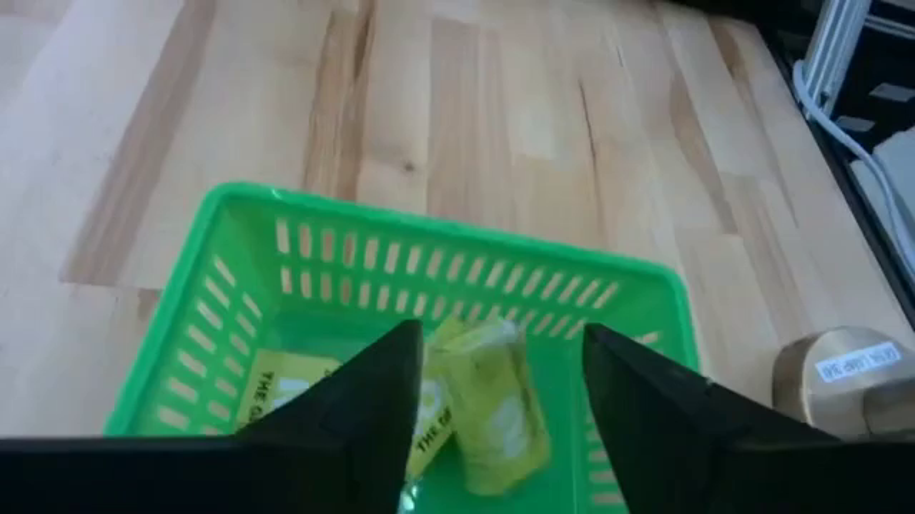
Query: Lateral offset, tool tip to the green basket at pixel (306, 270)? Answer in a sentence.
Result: To line the gripper up with the green basket at pixel (306, 270), it needs to move 0.071m to the left.
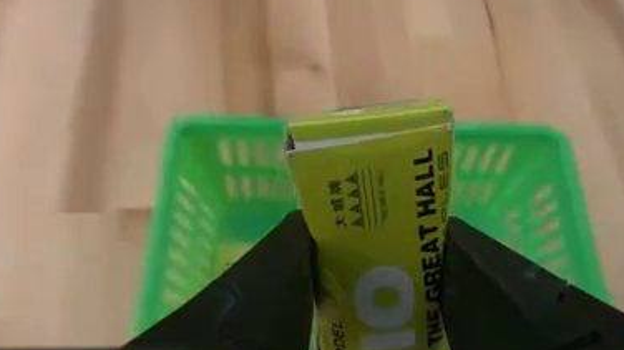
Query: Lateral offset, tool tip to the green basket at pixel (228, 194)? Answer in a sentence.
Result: To line the gripper up with the green basket at pixel (228, 194), it needs to move 0.057m to the left.
